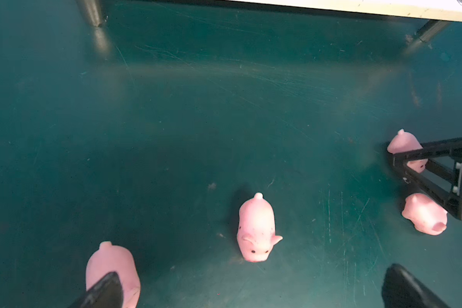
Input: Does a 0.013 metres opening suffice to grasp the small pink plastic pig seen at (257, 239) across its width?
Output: No
